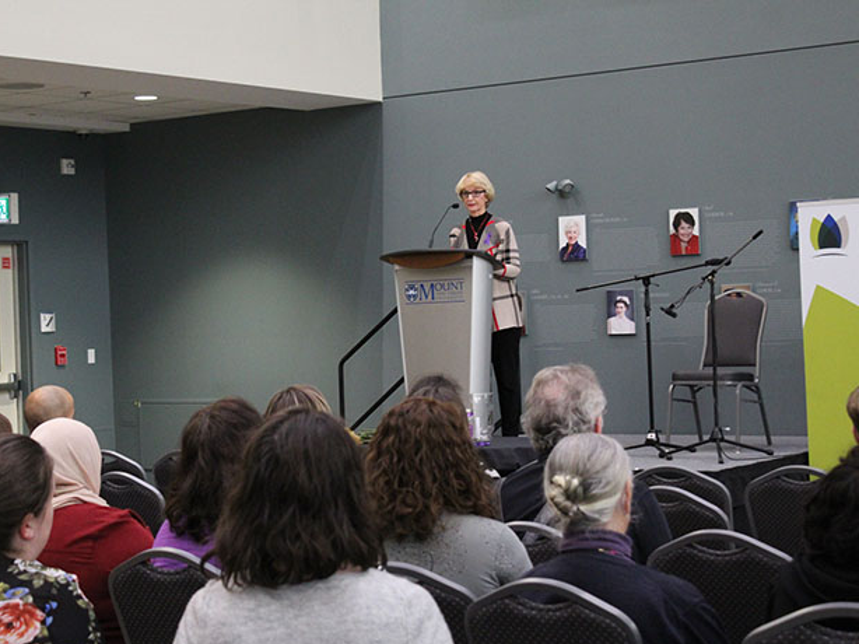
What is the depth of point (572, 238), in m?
9.320
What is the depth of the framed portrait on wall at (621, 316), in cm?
917.2
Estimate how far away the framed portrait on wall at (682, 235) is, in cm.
889.1
